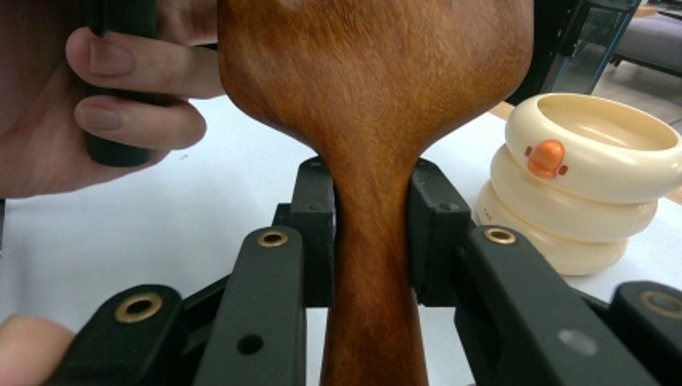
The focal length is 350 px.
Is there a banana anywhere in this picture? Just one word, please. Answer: No
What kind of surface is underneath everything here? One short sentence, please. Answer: It is a smooth, white tabletop.
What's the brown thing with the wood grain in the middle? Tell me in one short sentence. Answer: It is a wooden utensil, like a spatula or rice paddle, with its neck between the gripper's jaws.
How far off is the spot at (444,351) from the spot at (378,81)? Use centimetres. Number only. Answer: 16.8
